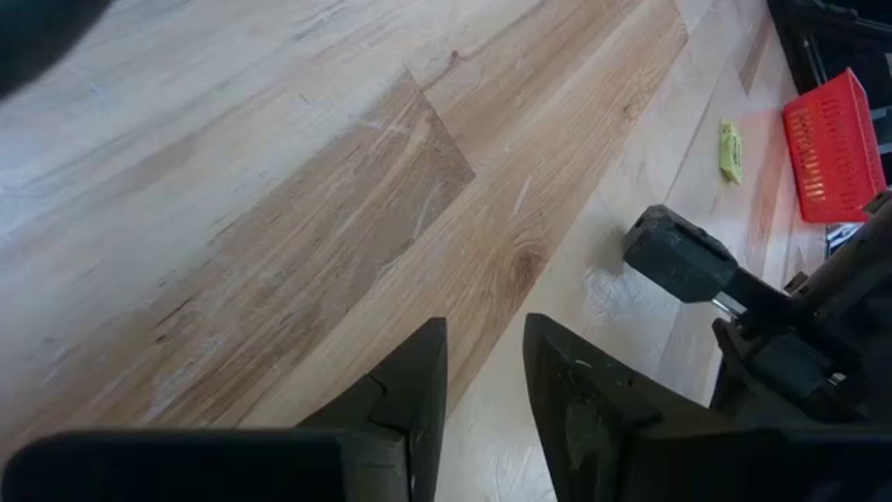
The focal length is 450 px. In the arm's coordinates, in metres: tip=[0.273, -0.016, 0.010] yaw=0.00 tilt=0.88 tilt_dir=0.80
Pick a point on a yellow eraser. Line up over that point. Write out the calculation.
Yellow eraser: pixel (732, 144)
Going straight down, the gripper lands at: (427, 339)
Gap right in the image: about 0.266 m
Gap up in the image: about 0.147 m
Image right, in the arm's axes = (cos(yaw), sin(yaw)) = (cos(0.00), sin(0.00)) = (1.000, 0.000)
Image up, in the arm's axes = (-sin(yaw), cos(yaw)) = (0.000, 1.000)
Move = gap right * image right + gap up * image up = 0.266 * (1.000, 0.000) + 0.147 * (0.000, 1.000) = (0.266, 0.147) m
New position = tip + move = (0.273, -0.016) + (0.266, 0.147) = (0.539, 0.131) m
Length of the move = sqrt(0.266^2 + 0.147^2) = 0.304 m
Lined up before moving (within 0.02 m)? 0.304 >= 0.02, so no
